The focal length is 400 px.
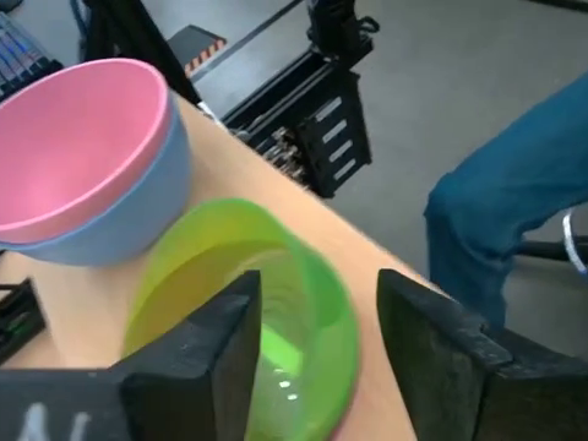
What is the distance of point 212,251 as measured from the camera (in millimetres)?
211

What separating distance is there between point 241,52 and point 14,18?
130.7 centimetres

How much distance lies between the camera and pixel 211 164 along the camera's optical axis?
1.026 ft

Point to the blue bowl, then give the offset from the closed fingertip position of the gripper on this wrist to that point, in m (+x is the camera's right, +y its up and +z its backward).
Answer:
(125, 208), offset (-0.106, 0.027, -0.119)

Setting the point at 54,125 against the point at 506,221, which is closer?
the point at 54,125

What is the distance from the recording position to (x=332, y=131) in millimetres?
585

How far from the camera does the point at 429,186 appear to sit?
129.9 cm

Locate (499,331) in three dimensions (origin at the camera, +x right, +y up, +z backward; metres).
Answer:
(0.037, -0.020, -0.071)

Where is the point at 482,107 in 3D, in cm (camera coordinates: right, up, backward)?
(66.6, 40.1, -141.8)

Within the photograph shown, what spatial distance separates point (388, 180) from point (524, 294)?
531mm

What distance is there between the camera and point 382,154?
56.16 inches

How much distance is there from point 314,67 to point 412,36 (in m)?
1.426

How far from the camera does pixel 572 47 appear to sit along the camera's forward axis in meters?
1.450

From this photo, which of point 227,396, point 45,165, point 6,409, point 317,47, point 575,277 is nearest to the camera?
point 6,409

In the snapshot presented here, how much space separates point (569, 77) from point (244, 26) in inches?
63.30

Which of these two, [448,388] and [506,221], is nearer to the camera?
[448,388]

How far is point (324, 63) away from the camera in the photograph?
21.84 inches

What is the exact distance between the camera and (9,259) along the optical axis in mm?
534
